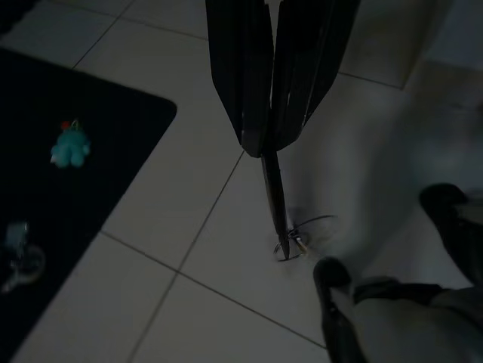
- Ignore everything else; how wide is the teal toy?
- 9.2 centimetres
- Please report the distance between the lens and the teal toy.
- 77.7 centimetres
